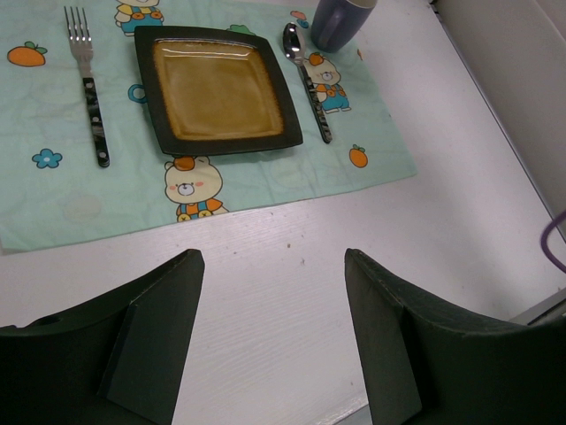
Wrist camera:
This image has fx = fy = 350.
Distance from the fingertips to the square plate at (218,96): 381 millimeters.
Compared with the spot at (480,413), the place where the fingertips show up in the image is higher.
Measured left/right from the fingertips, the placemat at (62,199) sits 227 millimeters to the left.
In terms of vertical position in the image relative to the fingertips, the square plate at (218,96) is further up.
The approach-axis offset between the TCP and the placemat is 160 millimeters.
